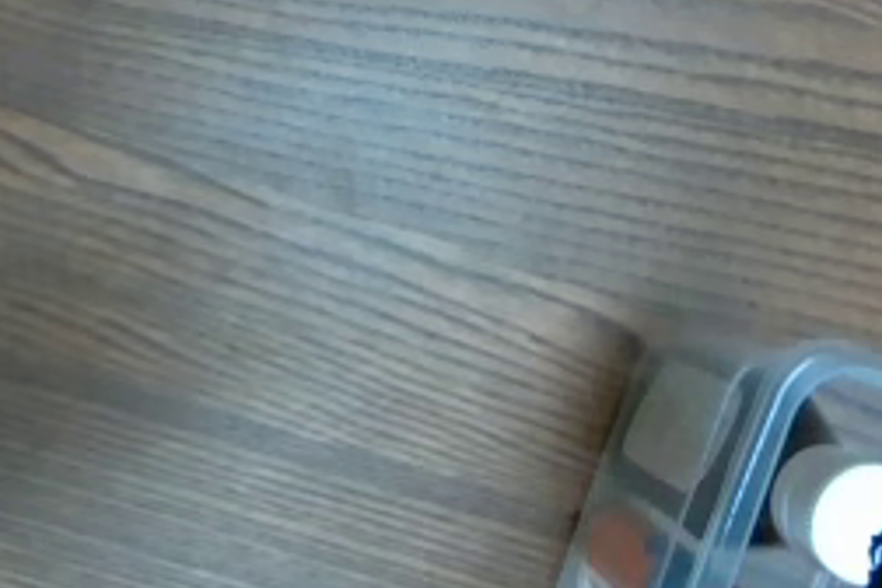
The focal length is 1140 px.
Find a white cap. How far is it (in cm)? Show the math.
Location: (845, 495)
Opposite edges: (808, 552), (875, 463)
Apparent span = √((875 − 808)² + (552 − 463)²) = 111 px
Real span ≈ 2.7 cm
Distance from the camera = focal length × real span ÷ apparent span = 1140 × 2.7 ÷ 111 = 27.7 cm
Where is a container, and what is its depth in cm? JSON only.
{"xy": [719, 414], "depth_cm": 31.8}
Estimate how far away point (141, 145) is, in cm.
35.6
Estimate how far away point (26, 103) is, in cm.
35.0
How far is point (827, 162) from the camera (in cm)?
39.4
